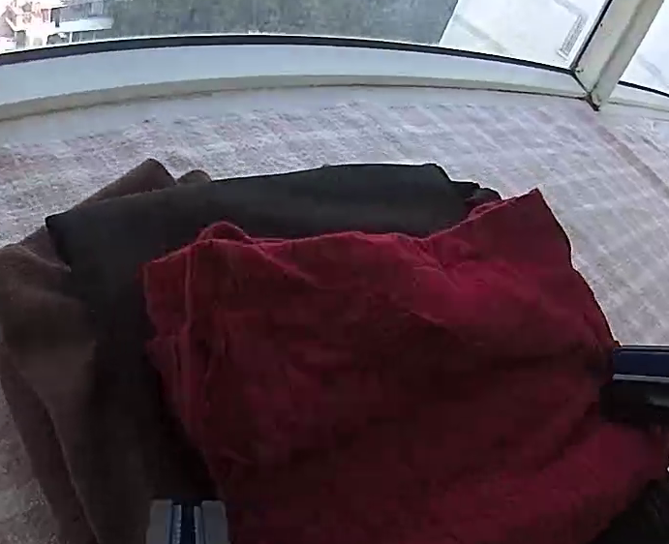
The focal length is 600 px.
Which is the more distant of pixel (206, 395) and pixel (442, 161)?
pixel (442, 161)
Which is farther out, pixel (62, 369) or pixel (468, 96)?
pixel (468, 96)
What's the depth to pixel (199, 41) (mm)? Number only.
408
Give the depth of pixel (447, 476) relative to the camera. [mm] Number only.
152
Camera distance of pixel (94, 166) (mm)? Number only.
303
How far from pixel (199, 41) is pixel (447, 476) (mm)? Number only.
362
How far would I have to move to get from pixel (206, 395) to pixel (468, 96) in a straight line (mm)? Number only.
550
